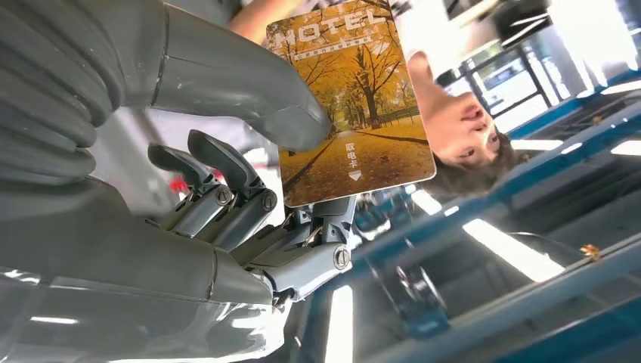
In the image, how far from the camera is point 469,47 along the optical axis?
8.745 feet

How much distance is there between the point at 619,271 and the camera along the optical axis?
6.780 feet

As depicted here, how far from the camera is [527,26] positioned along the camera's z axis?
8.264ft

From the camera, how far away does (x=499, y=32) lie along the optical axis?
2566 mm

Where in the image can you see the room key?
[352,98]
